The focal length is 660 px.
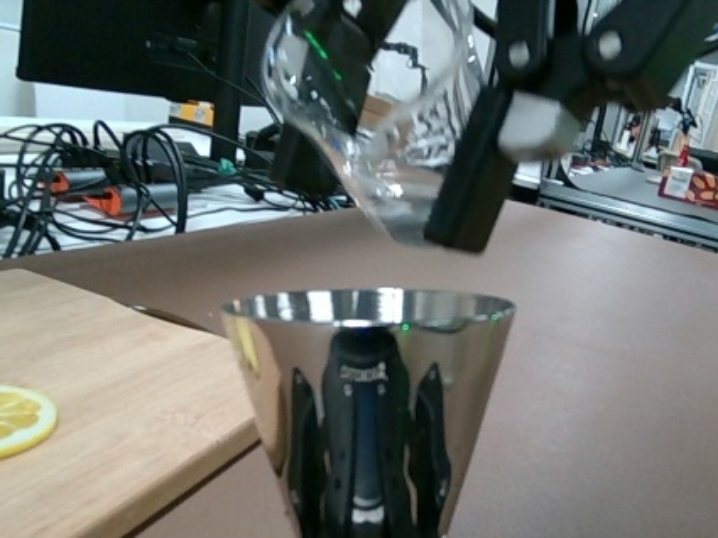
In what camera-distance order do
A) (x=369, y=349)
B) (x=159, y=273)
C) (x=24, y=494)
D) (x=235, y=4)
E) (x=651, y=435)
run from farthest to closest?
(x=235, y=4)
(x=159, y=273)
(x=651, y=435)
(x=24, y=494)
(x=369, y=349)

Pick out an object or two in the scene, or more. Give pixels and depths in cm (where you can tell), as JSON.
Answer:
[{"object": "tilted glass", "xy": [375, 80]}, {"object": "jigger", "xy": [370, 379], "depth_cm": 8.3}]

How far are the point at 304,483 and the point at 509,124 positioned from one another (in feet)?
0.358

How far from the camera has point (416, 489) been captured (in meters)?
0.089

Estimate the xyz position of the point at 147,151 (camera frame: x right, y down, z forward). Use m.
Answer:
(-0.245, -0.137, 0.797)

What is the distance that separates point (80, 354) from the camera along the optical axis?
1.178ft

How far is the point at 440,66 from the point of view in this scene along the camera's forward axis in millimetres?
170

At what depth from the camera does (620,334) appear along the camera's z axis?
597mm

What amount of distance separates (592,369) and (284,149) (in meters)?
0.366

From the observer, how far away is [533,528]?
0.292m

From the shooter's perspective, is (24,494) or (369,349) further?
(24,494)

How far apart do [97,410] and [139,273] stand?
9.87 inches

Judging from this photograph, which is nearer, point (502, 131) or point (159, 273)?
point (502, 131)

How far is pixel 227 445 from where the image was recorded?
306 mm

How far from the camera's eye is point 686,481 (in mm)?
350

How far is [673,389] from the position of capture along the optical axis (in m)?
0.480

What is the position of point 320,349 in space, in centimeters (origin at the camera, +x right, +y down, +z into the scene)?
(-0.5, 1.0, 8.4)

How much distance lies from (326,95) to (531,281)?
0.586 m
